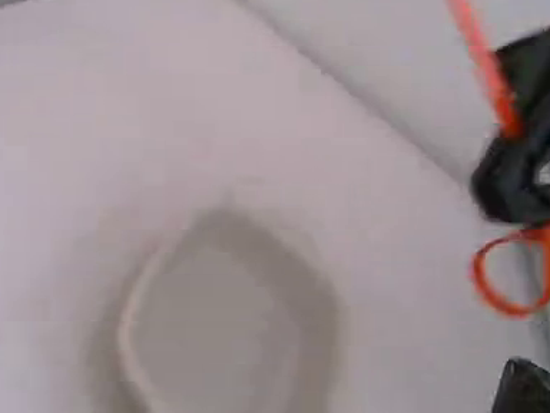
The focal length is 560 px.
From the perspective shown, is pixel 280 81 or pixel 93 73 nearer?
pixel 93 73

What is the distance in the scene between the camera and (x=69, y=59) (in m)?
0.494

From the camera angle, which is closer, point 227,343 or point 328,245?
point 227,343

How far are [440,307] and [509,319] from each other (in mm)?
137

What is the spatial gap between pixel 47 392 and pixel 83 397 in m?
0.020

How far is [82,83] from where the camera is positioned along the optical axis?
1.577ft

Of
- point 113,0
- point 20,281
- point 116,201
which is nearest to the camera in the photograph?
point 20,281

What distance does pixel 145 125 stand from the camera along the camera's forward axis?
49.8cm

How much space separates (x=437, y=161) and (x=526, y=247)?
0.183 m

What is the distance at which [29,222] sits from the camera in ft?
1.138

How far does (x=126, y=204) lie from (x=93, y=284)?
8.4 cm

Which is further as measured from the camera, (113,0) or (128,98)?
(113,0)

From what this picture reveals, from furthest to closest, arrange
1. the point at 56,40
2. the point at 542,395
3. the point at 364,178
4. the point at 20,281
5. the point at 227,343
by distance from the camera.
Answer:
1. the point at 364,178
2. the point at 56,40
3. the point at 227,343
4. the point at 20,281
5. the point at 542,395

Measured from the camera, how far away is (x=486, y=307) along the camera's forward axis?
67.9cm

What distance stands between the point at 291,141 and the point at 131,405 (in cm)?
40.9

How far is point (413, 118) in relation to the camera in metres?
0.898

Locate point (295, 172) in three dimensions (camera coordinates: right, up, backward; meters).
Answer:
(0.021, 0.037, -0.612)

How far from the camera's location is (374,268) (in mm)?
579

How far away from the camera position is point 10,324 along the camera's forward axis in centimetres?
29.5

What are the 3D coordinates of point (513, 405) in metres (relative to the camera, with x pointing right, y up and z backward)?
(0.038, -0.032, -0.094)

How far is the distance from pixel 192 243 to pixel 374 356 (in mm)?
190

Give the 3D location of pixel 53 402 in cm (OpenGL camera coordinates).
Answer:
(-11.5, -10.2, -28.3)

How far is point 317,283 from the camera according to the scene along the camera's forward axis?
432mm
